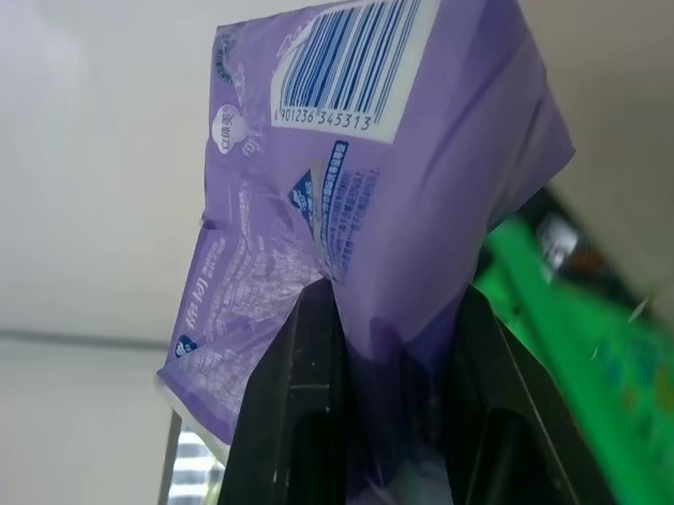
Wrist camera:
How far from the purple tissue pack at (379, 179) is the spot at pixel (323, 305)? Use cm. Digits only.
2.3
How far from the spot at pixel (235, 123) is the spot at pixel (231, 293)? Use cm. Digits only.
5.3
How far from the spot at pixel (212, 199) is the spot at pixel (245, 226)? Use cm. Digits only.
2.6
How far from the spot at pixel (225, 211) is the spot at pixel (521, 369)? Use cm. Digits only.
10.5
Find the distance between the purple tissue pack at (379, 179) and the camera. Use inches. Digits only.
2.6
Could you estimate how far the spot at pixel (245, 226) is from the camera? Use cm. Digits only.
12.9
